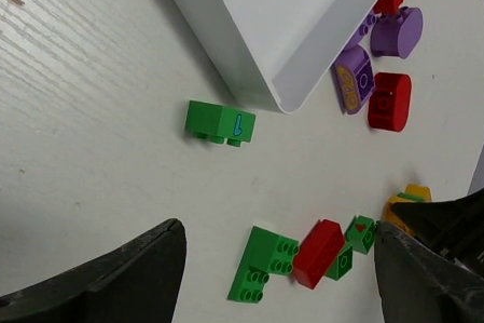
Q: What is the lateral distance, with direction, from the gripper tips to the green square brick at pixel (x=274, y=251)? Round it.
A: 1 centimetre to the left
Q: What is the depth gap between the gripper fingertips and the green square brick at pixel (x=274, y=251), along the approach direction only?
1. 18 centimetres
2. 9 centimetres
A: 2. 9 centimetres
